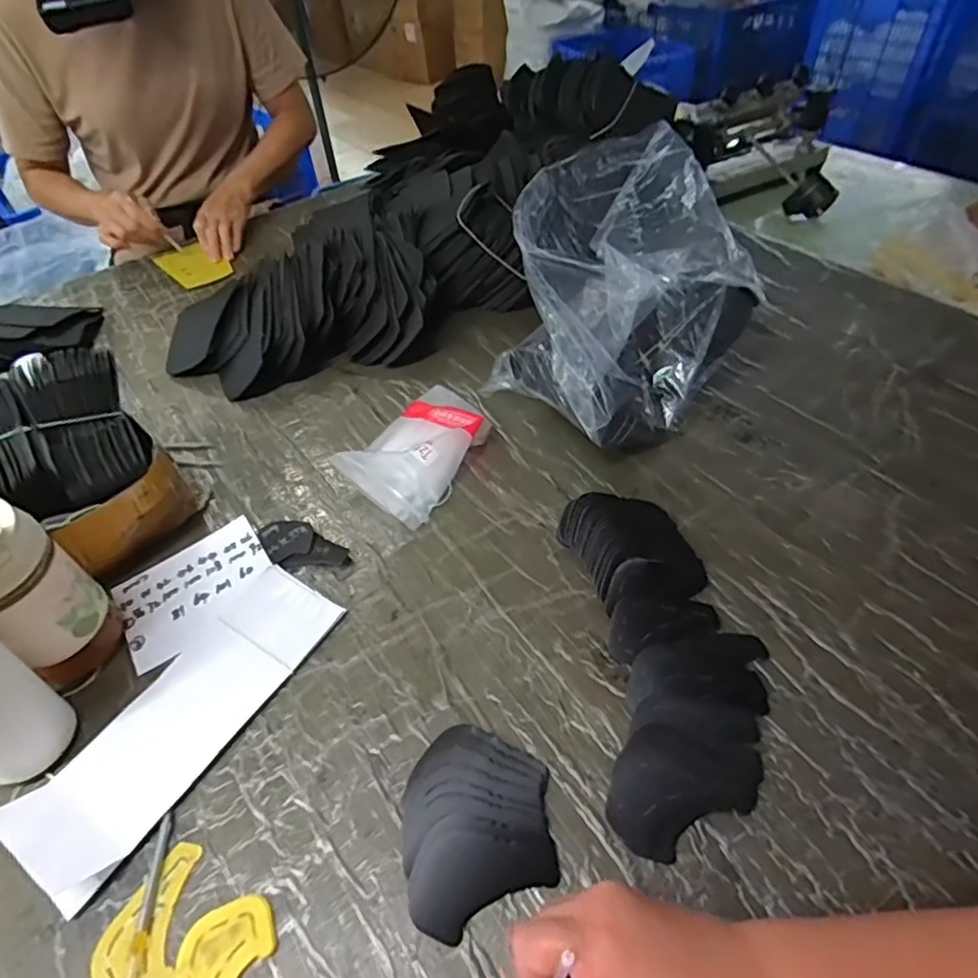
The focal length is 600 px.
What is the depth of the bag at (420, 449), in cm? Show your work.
Edges: (456, 392), (368, 498)
True size ≈ 14.4 cm
Size in the image = √((456 - 368)² + (498 - 392)²) = 138 px
Distance = focal length × true size / size in the image = 600 × 14.4 / 138 = 62.6 cm
